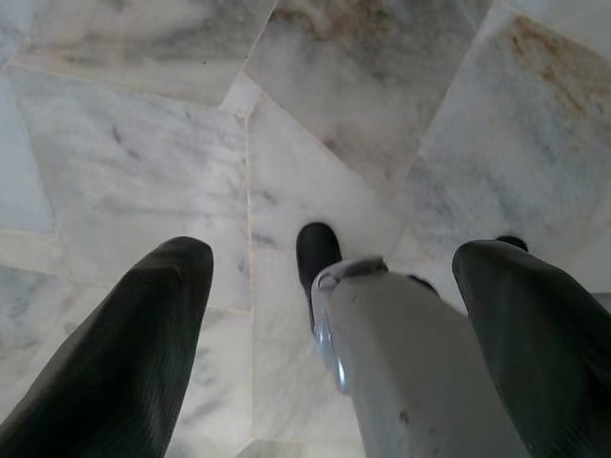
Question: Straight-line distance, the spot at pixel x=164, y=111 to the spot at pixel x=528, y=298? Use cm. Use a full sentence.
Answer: As the crow flies, the spot at pixel x=164, y=111 to the spot at pixel x=528, y=298 is 62.6 centimeters.

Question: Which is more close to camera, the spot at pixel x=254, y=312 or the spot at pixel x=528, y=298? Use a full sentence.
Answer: Between the spot at pixel x=254, y=312 and the spot at pixel x=528, y=298, the lens is nearest to the spot at pixel x=528, y=298.

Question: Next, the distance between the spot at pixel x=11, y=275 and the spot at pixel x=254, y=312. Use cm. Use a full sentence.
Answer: The distance from the spot at pixel x=11, y=275 to the spot at pixel x=254, y=312 is 40.1 centimeters.

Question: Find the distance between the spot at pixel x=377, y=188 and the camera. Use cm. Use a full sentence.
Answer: The distance from the camera to the spot at pixel x=377, y=188 is 61.9 centimeters.

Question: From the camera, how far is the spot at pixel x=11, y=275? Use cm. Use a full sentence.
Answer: Looking through the camera, the spot at pixel x=11, y=275 is about 62.5 centimeters away.

